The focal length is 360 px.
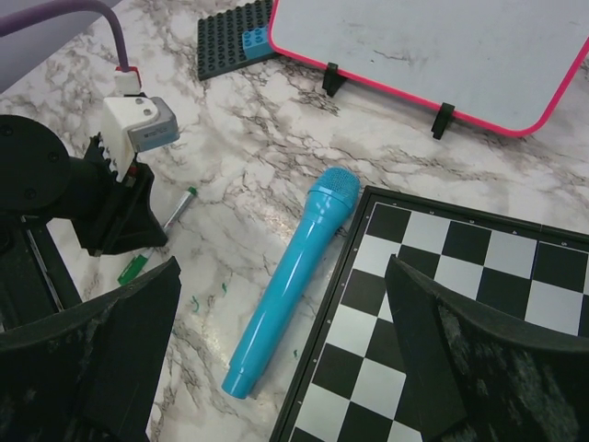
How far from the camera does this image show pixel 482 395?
0.252 feet

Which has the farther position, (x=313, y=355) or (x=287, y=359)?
(x=287, y=359)

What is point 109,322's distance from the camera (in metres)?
0.09

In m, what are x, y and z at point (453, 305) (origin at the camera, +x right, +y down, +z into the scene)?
(0.040, 0.021, 0.092)

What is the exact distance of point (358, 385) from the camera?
29.5 cm

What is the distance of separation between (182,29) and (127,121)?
0.40 metres

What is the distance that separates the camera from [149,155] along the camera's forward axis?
1.636 ft

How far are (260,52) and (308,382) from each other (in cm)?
42.8

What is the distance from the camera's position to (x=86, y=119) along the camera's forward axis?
56.9 cm

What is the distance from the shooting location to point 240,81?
51.3 cm

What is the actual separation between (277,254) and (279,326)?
8.4cm

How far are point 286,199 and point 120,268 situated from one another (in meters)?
0.22

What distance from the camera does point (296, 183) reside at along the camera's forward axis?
41.7 cm

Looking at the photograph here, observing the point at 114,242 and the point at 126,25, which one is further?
the point at 126,25

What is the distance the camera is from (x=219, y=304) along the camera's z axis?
38.0 centimetres

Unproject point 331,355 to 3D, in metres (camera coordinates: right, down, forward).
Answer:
(0.030, 0.114, 0.310)

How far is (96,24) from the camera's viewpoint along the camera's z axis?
68.4 cm

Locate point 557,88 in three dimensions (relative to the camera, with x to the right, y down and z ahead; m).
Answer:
(0.232, -0.120, 0.318)

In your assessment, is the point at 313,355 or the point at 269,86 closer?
the point at 313,355

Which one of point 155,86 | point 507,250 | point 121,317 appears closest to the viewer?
point 121,317

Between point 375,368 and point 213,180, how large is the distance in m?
0.29

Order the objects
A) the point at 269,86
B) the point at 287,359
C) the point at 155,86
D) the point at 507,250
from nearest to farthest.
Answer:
the point at 507,250 → the point at 287,359 → the point at 269,86 → the point at 155,86

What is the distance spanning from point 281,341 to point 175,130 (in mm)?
215
